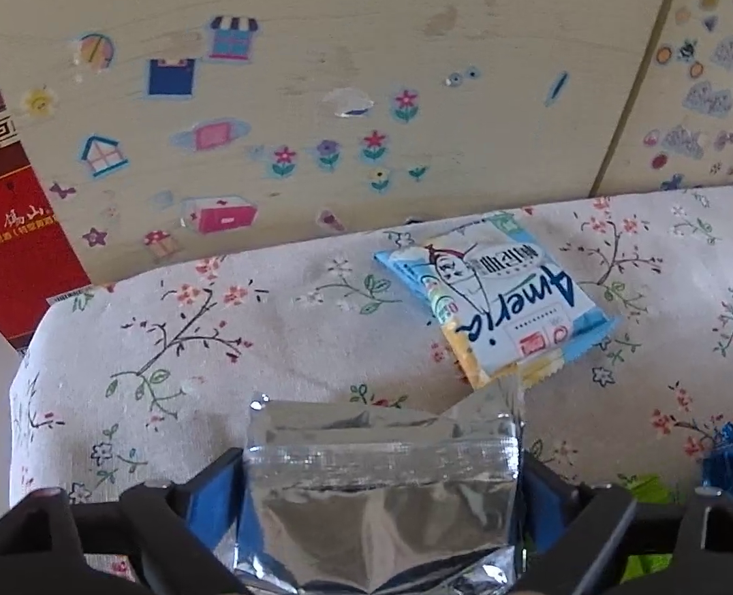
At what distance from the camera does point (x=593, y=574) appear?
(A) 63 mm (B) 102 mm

A

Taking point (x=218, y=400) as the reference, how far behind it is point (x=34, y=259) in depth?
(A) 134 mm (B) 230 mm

B

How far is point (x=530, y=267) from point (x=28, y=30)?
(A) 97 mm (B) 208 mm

B

